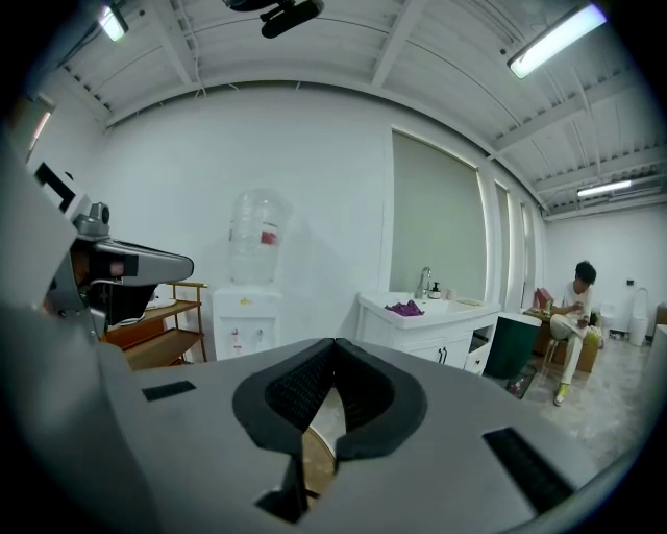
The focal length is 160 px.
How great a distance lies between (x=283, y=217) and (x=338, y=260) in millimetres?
488

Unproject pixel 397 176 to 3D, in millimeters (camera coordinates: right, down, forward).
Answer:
(576, -814, 1315)

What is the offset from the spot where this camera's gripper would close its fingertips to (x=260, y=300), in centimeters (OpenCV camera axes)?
(-32.4, 10.8, 54.1)

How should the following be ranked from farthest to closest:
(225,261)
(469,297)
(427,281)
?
1. (469,297)
2. (427,281)
3. (225,261)

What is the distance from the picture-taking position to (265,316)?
656 mm

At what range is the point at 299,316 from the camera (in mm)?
1059

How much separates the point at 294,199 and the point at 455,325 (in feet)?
4.352

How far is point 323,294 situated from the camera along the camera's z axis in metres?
1.095

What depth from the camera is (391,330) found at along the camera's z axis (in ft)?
2.299

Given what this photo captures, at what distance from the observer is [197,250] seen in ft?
3.089

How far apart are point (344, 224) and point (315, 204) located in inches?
10.16

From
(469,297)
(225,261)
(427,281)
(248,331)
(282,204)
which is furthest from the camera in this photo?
(469,297)

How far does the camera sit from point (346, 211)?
1.155 meters

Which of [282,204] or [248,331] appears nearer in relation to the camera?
[248,331]

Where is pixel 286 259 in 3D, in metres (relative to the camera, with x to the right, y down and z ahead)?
(-0.338, -0.034, 1.054)

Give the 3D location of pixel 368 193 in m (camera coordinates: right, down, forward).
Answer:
(0.263, -0.569, 1.200)

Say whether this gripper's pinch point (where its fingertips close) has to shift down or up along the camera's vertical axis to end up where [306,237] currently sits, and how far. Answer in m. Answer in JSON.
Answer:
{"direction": "up", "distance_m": 0.241}

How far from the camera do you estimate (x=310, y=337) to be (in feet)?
3.508

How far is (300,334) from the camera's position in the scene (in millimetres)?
1057

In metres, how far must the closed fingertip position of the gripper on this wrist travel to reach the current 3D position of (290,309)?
1.023

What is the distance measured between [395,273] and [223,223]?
54.45 inches

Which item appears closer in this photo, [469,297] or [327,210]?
[327,210]

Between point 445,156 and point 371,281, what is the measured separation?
183.9 cm

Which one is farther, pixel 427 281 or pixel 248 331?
pixel 427 281

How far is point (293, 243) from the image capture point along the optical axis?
1.068m

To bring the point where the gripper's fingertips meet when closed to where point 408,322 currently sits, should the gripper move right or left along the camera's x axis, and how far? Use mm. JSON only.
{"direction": "right", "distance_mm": 323}

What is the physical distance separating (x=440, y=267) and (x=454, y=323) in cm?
80.4
